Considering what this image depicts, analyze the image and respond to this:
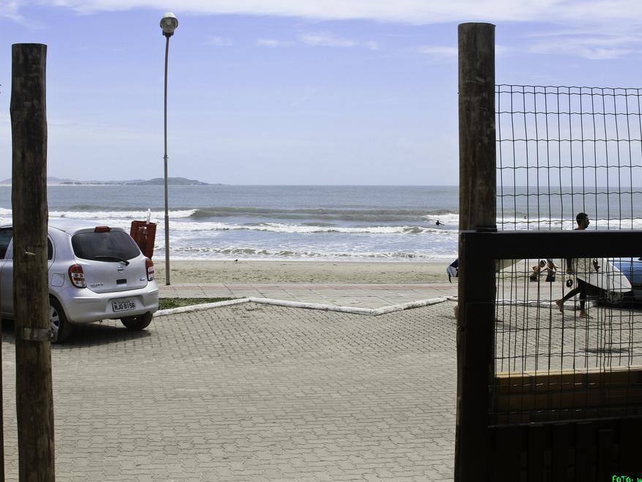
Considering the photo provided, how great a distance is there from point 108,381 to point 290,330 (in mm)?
3760

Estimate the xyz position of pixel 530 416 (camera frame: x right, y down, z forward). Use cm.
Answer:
(118, 99, 427)

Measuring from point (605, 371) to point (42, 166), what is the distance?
342cm

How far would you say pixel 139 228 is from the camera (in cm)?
1747

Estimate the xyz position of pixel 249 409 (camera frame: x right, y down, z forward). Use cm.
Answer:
(-67, 157, 713)

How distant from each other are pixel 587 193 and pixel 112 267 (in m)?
7.54

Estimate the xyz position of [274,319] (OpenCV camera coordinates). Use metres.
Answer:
(-0.76, 1.27, 12.43)

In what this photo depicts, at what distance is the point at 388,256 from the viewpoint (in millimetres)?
31800

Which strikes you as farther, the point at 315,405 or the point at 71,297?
the point at 71,297

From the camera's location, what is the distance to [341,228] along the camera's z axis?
157 ft

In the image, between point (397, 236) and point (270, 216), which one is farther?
point (270, 216)

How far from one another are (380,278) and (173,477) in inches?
633

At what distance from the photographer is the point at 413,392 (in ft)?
25.6

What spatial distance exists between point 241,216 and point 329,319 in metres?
45.9

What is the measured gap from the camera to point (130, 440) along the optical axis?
6.13m

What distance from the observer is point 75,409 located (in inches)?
278

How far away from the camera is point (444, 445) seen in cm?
605

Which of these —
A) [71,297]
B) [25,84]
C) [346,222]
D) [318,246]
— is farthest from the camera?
[346,222]

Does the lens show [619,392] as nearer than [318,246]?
Yes

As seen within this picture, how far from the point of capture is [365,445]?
6010mm

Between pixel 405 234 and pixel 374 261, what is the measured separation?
15060 mm

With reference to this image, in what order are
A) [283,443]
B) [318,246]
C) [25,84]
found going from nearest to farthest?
[25,84], [283,443], [318,246]

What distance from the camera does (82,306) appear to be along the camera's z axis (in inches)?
402
